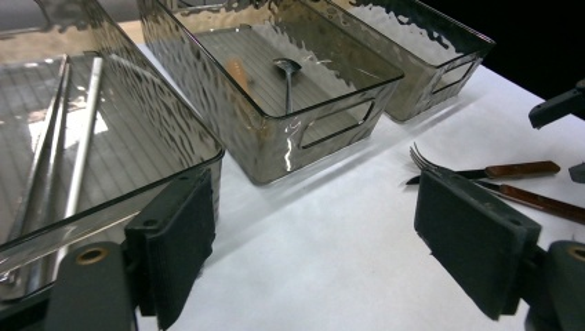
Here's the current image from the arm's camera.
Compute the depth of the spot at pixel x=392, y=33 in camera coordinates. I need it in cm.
Approximately 47.0 centimeters.
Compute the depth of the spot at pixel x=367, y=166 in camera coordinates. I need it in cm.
Approximately 29.4 centimeters.
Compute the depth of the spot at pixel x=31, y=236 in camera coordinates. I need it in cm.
Approximately 12.0 centimeters.
